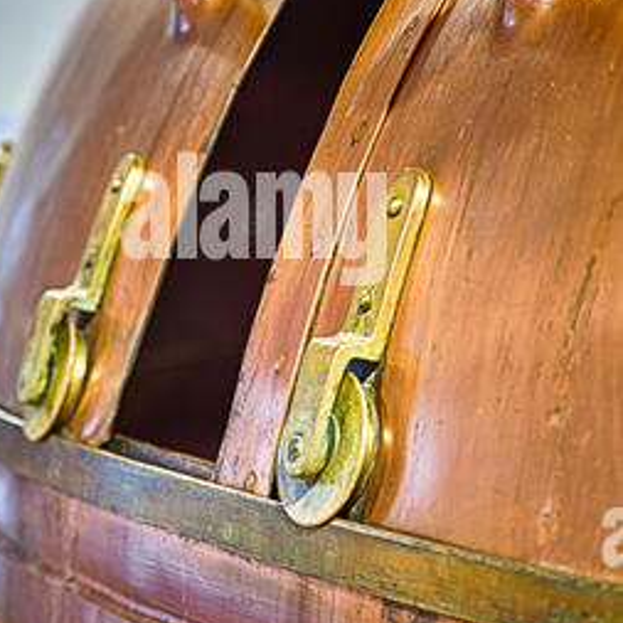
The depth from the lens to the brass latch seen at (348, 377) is 97.6cm.
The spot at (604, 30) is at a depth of 95.3cm.
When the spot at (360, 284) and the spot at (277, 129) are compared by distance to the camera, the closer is the spot at (360, 284).
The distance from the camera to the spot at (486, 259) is 95.5cm.
